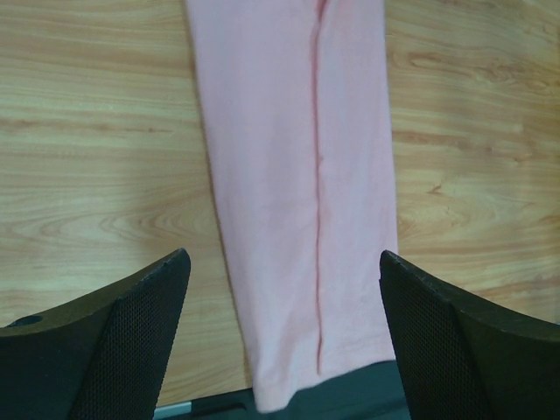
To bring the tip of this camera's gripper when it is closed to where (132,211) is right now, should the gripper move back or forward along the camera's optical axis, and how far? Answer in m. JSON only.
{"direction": "forward", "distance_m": 0.147}

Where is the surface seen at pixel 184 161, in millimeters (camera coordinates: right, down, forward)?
(-93, -47, 311)

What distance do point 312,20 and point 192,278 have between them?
0.944 feet

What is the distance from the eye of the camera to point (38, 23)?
0.266 metres

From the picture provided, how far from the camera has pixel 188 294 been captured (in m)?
0.316

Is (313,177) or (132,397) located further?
(313,177)

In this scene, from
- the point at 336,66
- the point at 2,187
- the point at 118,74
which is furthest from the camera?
the point at 336,66

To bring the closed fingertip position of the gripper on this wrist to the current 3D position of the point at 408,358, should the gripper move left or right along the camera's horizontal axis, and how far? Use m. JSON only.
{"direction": "right", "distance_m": 0.042}

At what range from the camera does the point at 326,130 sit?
0.364 metres

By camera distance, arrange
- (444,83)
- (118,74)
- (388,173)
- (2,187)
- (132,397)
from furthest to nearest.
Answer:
(444,83), (388,173), (118,74), (2,187), (132,397)

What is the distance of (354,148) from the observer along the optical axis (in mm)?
378

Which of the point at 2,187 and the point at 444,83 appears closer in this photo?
the point at 2,187

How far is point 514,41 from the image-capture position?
0.471 metres

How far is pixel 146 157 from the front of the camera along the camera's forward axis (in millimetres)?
299

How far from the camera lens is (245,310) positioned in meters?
0.337

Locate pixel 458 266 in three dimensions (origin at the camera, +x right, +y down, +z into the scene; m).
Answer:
(0.225, 0.071, 0.444)

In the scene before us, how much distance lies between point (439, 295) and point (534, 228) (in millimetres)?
520

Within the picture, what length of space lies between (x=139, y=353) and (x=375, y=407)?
38.2 cm

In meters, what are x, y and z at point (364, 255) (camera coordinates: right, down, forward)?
(0.089, 0.049, 0.388)

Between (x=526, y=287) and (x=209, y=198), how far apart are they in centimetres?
47.7

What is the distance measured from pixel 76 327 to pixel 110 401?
26 millimetres

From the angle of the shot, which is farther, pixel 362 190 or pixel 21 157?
pixel 362 190

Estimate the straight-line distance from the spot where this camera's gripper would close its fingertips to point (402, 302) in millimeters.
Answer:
53

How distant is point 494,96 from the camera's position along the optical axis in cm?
45.9

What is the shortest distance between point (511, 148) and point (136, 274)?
1.732ft

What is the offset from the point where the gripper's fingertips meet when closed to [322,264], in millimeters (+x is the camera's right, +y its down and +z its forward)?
(40, 36, 219)

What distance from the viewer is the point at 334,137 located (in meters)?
0.368
